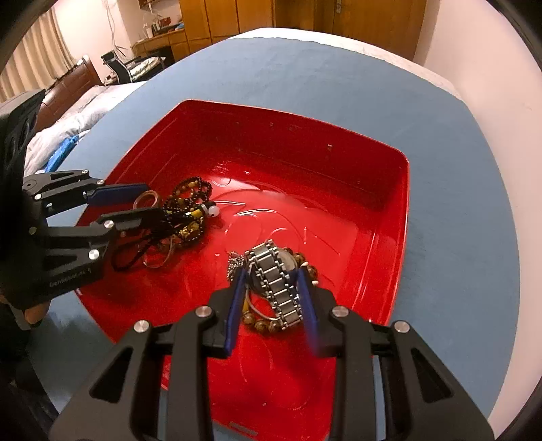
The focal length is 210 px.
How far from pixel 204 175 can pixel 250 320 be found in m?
0.163

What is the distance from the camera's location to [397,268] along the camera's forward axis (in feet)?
0.355

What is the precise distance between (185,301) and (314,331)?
0.435ft

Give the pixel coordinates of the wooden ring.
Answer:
(146,199)

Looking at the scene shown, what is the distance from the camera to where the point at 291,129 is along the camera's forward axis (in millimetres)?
184

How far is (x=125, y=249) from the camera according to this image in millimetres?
183

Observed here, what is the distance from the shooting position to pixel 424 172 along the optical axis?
0.741ft

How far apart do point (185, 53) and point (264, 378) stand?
2.861m

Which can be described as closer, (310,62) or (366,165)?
(366,165)

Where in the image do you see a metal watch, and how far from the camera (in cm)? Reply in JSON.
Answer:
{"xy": [274, 271], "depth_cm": 15.0}

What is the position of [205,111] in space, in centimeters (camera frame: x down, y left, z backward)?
(-12.5, 7.6, -20.5)

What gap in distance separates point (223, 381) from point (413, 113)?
500 millimetres

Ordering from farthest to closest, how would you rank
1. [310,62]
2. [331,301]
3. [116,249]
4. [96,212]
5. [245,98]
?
[310,62]
[245,98]
[116,249]
[96,212]
[331,301]

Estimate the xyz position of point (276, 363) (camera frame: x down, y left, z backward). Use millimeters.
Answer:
(112, -3, -136)

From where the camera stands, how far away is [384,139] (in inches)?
9.92

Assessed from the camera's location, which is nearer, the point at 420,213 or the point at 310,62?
the point at 420,213

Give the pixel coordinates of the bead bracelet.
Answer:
(267, 325)

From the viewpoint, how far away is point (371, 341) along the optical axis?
0.063 m

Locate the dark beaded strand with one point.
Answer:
(190,203)

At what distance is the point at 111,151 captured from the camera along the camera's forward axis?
10.65 inches

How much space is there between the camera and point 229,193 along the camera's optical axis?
21.3 centimetres
